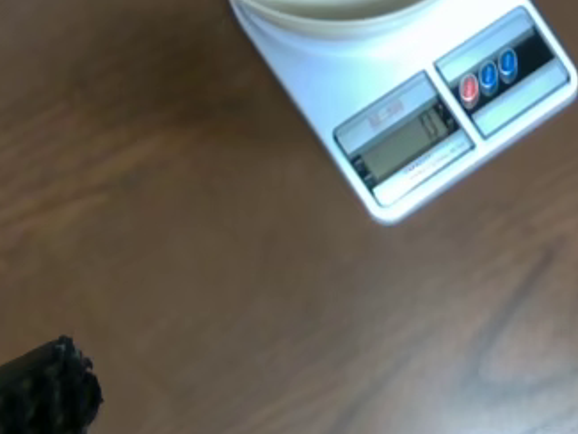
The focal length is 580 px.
If the gripper were to line up with the scale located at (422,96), would it shift left or right? Format: JSON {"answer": "right"}
